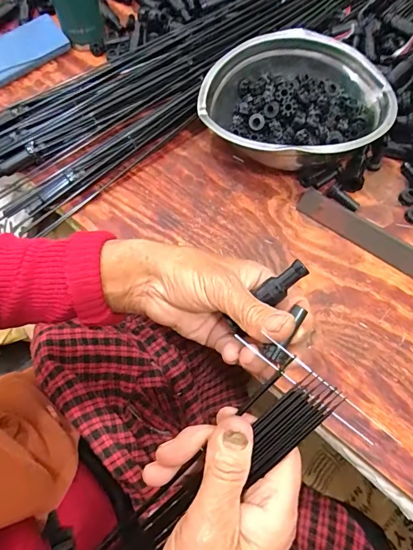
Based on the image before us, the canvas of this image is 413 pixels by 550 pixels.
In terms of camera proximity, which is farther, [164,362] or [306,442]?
[306,442]

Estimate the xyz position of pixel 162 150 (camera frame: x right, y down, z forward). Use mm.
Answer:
(-54, -153, 475)

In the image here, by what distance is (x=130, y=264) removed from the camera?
28.8 cm

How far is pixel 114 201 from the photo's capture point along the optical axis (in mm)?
449

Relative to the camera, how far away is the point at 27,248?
30.8 centimetres

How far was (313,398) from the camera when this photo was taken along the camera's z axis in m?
0.224

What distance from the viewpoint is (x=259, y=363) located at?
249mm

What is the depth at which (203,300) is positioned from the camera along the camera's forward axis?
0.255 m

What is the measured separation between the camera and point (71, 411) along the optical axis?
44.3cm

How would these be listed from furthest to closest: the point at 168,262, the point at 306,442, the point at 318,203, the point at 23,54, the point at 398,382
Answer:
the point at 306,442, the point at 23,54, the point at 318,203, the point at 398,382, the point at 168,262

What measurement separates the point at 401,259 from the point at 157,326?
341 millimetres

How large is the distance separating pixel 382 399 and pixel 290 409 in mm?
169

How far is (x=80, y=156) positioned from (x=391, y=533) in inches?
43.02

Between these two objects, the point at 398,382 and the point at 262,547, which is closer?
the point at 262,547

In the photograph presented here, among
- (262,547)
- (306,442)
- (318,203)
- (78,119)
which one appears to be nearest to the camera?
(262,547)

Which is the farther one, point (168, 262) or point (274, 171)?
point (274, 171)

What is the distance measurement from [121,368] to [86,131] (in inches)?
11.72

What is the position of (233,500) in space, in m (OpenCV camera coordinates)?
(0.015, 0.122, 0.210)

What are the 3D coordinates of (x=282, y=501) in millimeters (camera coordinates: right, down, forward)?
(42, 123, 211)

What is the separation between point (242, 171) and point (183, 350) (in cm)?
27.7

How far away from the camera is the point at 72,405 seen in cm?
44.9

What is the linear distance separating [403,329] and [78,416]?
1.179 feet

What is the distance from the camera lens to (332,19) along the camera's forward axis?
1.801 ft
